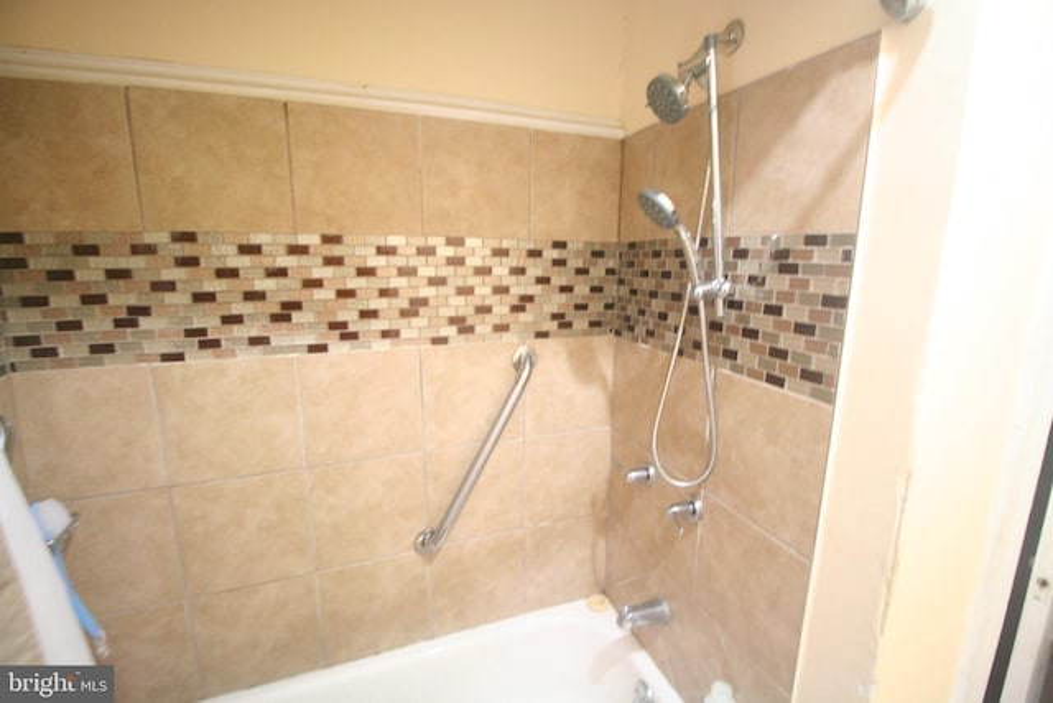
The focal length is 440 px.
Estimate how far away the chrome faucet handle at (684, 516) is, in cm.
99.5
